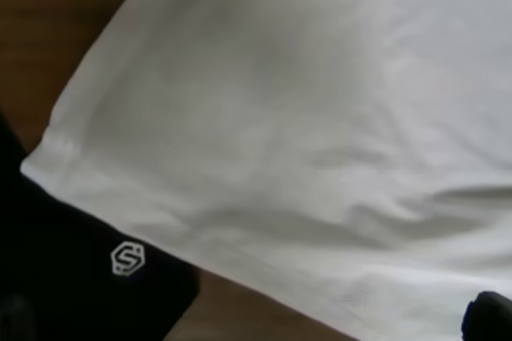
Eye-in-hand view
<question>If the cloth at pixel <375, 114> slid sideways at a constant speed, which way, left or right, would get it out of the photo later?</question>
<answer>Left.</answer>
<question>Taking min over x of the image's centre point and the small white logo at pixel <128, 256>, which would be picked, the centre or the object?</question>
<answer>The object.</answer>
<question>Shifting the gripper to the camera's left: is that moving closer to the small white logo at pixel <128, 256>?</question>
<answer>Yes.</answer>
